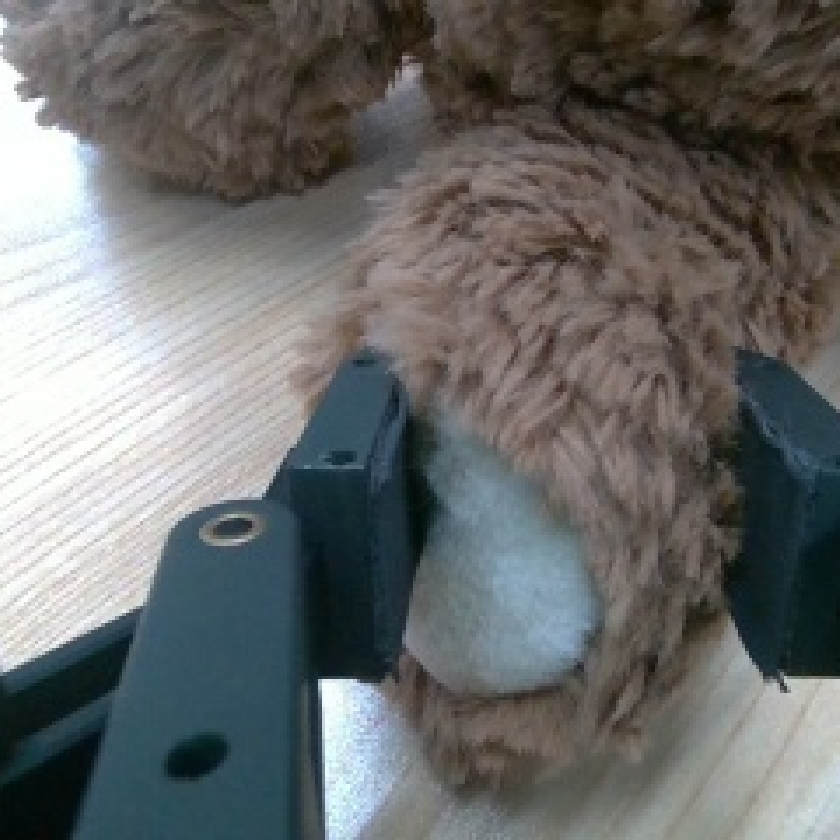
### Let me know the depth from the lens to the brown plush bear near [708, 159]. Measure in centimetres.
Estimated at 10.4 centimetres.

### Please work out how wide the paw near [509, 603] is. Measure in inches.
About 0.8 inches across.

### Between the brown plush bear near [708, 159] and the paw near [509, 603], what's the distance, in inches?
Around 2.6 inches.

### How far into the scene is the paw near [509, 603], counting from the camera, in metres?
Looks like 0.085 metres.

